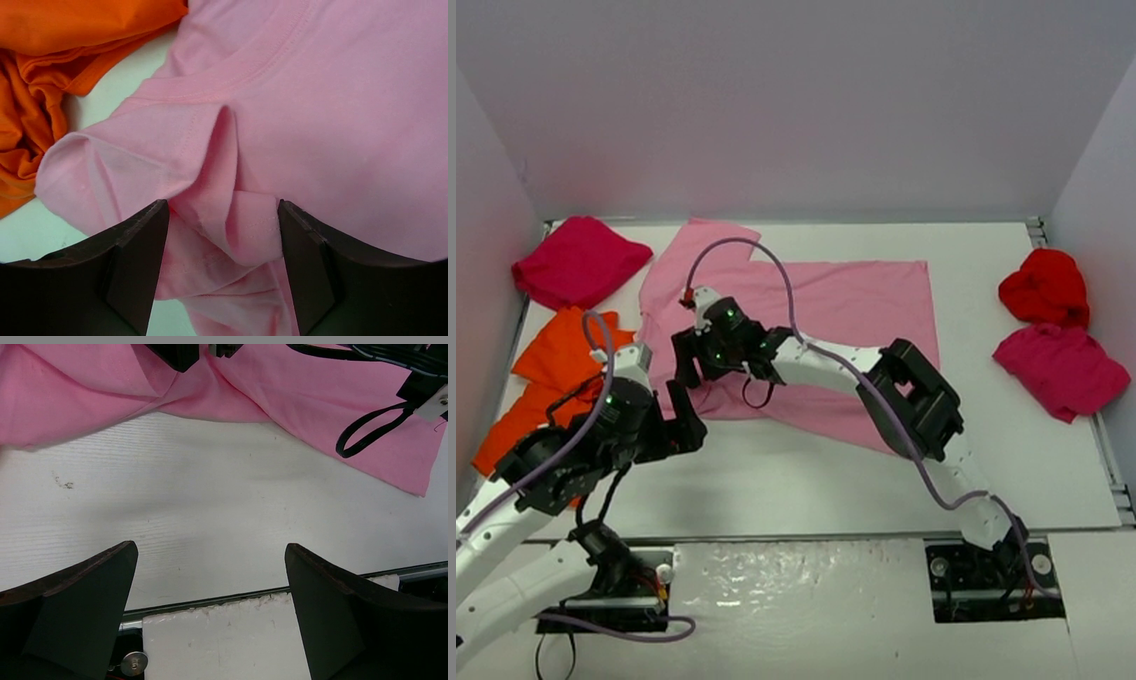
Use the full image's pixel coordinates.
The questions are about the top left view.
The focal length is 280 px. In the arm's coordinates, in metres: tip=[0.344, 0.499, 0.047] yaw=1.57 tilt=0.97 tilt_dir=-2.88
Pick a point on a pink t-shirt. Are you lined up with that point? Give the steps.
Pink t-shirt: at (230, 203)
Going straight down, the gripper lands at: (222, 205)
Error right in the picture: about 0.001 m
Error up in the picture: about 0.001 m
Picture right, in the arm's axes = (cos(yaw), sin(yaw)) = (cos(1.57), sin(1.57)) = (0.001, 1.000)
Picture up, in the arm's axes = (-sin(yaw), cos(yaw)) = (-1.000, 0.001)
Move = error right * picture right + error up * picture up = 0.001 * (0.001, 1.000) + 0.001 * (-1.000, 0.001) = (-0.001, 0.001) m
Goal = tip + move = (0.344, 0.499) + (-0.001, 0.001) = (0.343, 0.500) m
Distance to move = sqrt((-0.001)^2 + 0.001^2) = 0.001 m
Lined up (within 0.02 m)? 0.001 < 0.02, so yes
